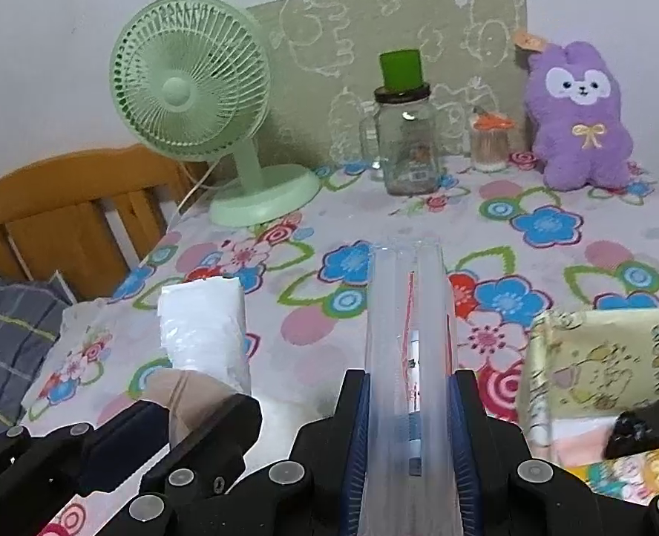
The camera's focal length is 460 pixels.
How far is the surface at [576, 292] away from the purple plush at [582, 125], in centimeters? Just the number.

25.5

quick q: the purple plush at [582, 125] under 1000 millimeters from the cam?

Yes

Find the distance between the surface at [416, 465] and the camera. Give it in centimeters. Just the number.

10.2

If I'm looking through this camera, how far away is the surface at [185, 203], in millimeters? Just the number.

790

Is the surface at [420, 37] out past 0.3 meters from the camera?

Yes

